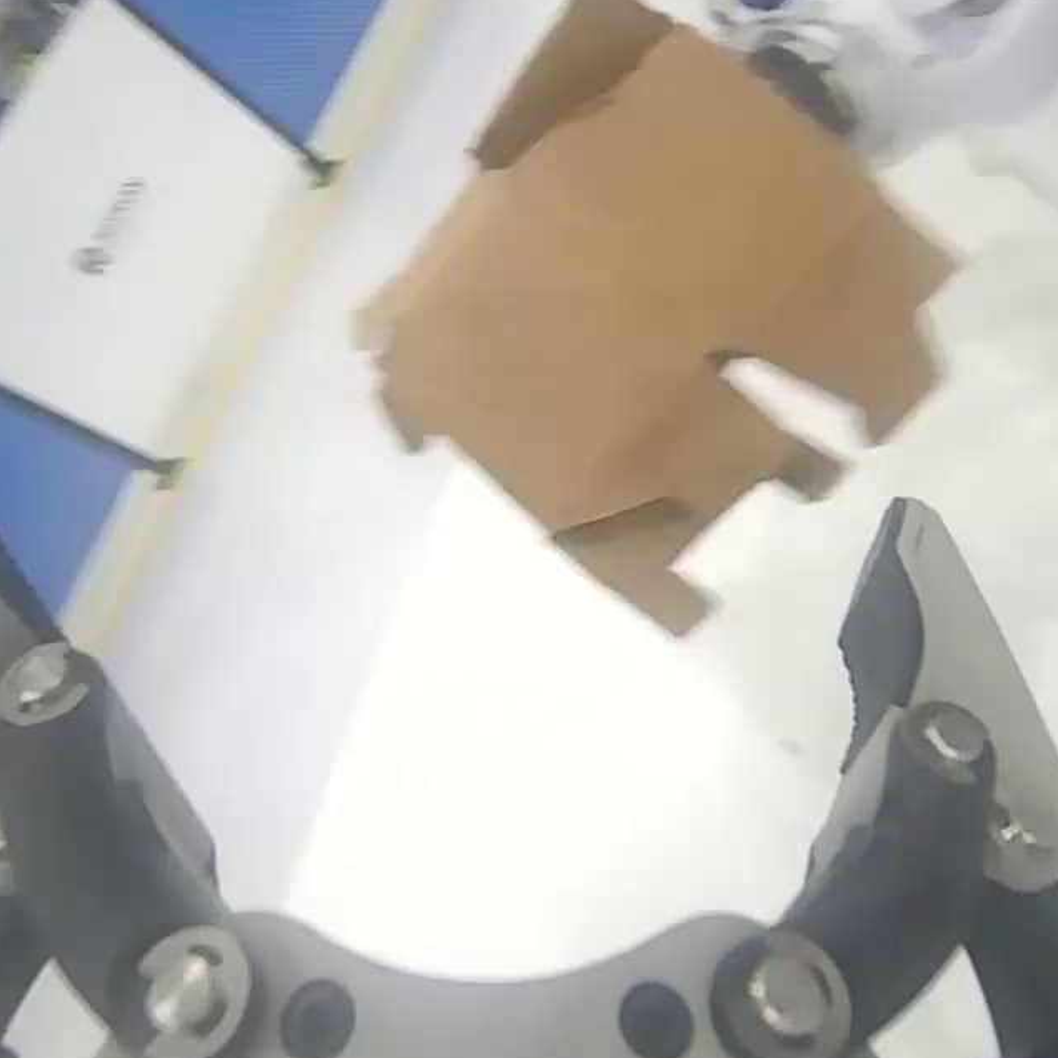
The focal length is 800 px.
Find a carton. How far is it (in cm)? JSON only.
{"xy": [630, 307], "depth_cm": 21.9}
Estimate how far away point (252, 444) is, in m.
2.81
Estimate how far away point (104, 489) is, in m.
3.06
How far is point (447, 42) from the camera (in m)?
3.22
